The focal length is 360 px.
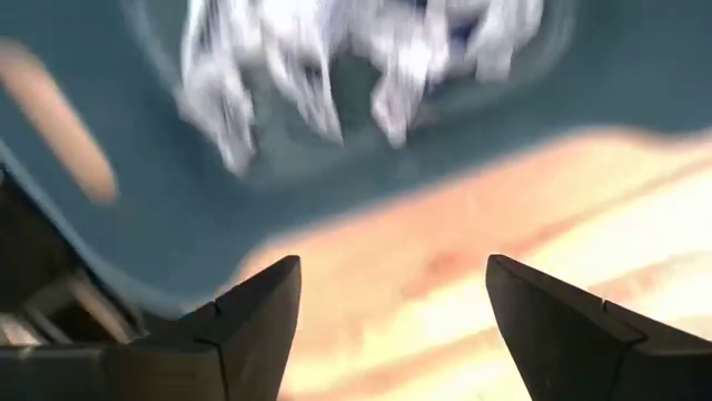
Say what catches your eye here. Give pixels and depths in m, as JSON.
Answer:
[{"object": "packets", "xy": [298, 45], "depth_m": 0.152}, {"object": "teal bin", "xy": [167, 223], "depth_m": 0.158}]

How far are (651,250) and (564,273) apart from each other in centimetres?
4.6

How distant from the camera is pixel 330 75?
16.1 centimetres

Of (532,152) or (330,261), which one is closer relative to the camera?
(532,152)

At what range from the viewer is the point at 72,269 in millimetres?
171

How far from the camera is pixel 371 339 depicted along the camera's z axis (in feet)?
0.745

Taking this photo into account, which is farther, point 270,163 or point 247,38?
point 270,163

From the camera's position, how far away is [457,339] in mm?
224

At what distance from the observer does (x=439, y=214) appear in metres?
0.190

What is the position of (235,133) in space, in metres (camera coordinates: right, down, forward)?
(-0.060, -0.035, 0.175)

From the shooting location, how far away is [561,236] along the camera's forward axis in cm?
19.2

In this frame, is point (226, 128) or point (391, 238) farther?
point (391, 238)

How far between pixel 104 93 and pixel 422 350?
22.0 cm

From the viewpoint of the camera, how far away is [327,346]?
232 mm

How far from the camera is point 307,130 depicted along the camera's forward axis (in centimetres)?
17.5

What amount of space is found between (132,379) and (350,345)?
0.669 feet

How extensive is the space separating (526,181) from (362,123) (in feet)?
0.287

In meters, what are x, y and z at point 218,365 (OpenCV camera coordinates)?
(-0.023, 0.026, 0.059)
